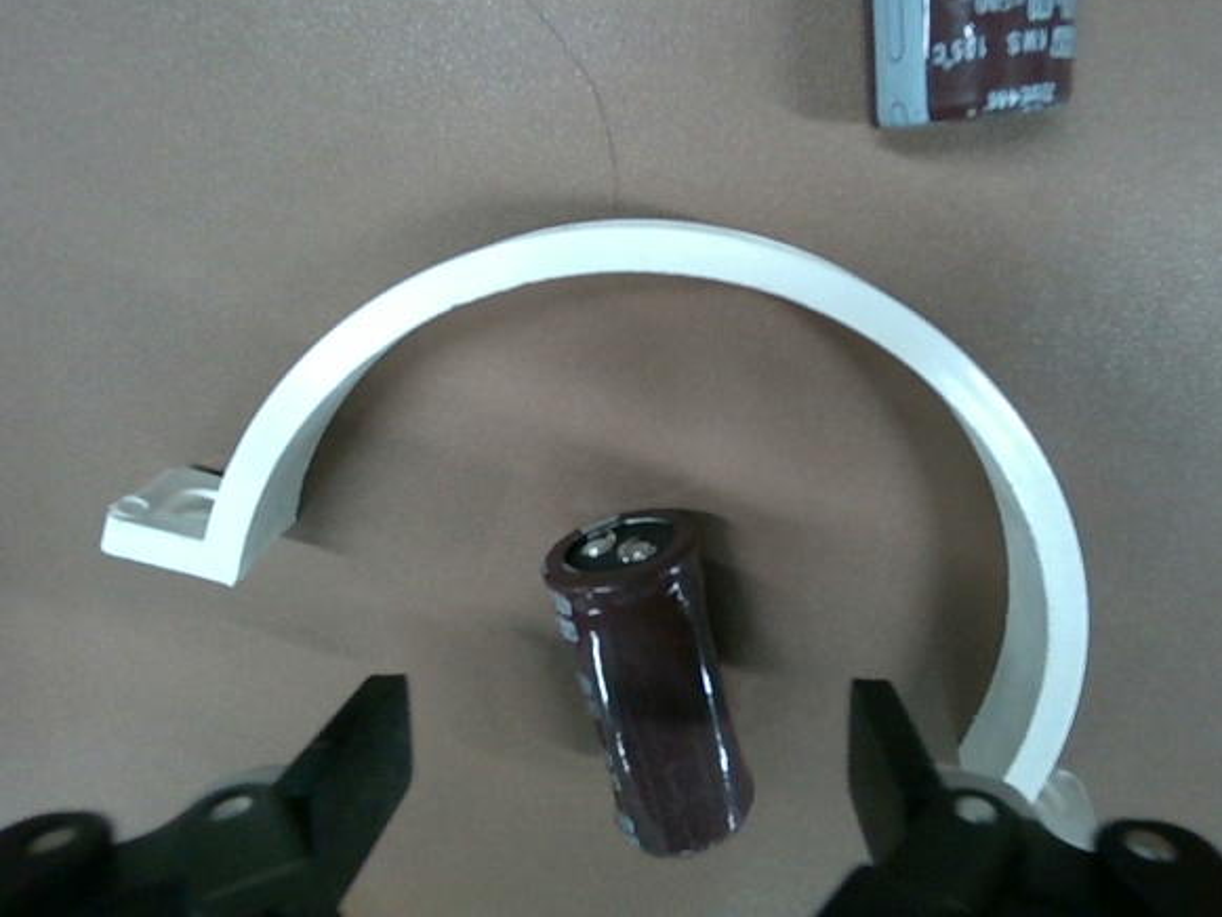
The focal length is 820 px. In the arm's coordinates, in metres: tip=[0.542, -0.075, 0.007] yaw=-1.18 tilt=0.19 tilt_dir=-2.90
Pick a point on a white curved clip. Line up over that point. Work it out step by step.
White curved clip: at (634, 255)
Spot straight below the gripper: (628, 729)
Offset right in the picture ≈ 0.006 m
Offset up in the picture ≈ 0.095 m
Picture right, in the arm's axes = (cos(yaw), sin(yaw)) = (cos(-1.18), sin(-1.18)) = (0.381, -0.925)
Picture up, in the arm's axes = (-sin(yaw), cos(yaw)) = (0.925, 0.381)
Move = offset right × picture right + offset up × picture up = 0.006 × (0.381, -0.925) + 0.095 × (0.925, 0.381) = (0.090, 0.031) m
Goal = tip + move = (0.542, -0.075) + (0.090, 0.031) = (0.632, -0.044) m
Distance to move = √(0.090² + 0.031²) = 0.095 m
Lined up before the move (within 0.02 m)? 0.095 ≥ 0.02, so no
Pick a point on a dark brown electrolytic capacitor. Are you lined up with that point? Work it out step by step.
Dark brown electrolytic capacitor: at (655, 676)
Spot straight below the gripper: (628, 729)
Offset right in the picture ≈ 0.007 m
Offset up in the picture ≈ 0.020 m
Picture right, in the arm's axes = (cos(yaw), sin(yaw)) = (cos(-1.18), sin(-1.18)) = (0.381, -0.925)
Picture up, in the arm's axes = (-sin(yaw), cos(yaw)) = (0.925, 0.381)
Move = offset right × picture right + offset up × picture up = 0.007 × (0.381, -0.925) + 0.020 × (0.925, 0.381) = (0.021, 0.001) m
Goal = tip + move = (0.542, -0.075) + (0.021, 0.001) = (0.563, -0.074) m
Distance to move = √(0.021² + 0.001²) = 0.021 m
Lined up (within 0.02 m)? 0.021 ≥ 0.02, so no
